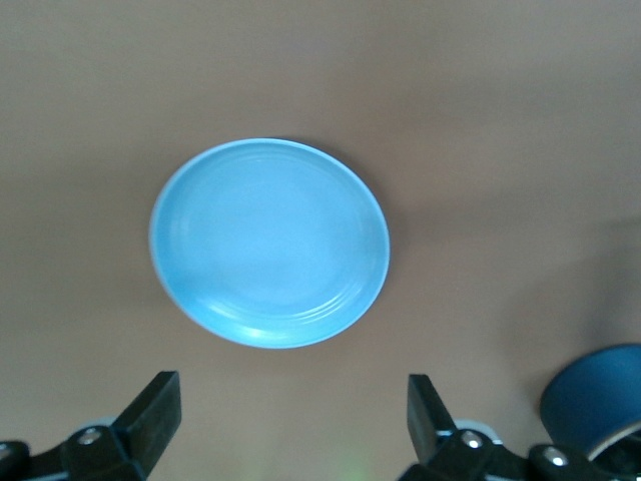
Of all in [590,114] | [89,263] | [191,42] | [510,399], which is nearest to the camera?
[191,42]

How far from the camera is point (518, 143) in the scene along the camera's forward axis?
1.010ft

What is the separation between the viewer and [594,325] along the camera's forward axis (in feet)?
1.28

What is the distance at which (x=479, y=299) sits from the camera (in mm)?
376

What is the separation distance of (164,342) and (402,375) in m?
0.26

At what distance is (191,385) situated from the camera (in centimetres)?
42.8

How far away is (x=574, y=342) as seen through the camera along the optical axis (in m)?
0.40

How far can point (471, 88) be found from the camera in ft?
0.95

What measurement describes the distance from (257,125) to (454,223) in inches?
7.32

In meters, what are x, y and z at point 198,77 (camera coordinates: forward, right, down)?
(0.286, -0.092, -0.122)

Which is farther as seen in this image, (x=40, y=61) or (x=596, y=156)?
(x=596, y=156)

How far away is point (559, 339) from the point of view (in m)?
0.40

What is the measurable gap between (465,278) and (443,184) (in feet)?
0.32

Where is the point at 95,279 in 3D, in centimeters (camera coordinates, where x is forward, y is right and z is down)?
(36.5, -21.6, 3.5)

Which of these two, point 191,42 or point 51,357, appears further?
point 51,357

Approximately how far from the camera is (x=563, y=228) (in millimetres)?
342

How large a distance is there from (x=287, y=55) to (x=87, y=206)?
213mm

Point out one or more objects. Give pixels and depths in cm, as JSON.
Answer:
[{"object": "dark pot", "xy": [595, 397], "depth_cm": 37.1}]
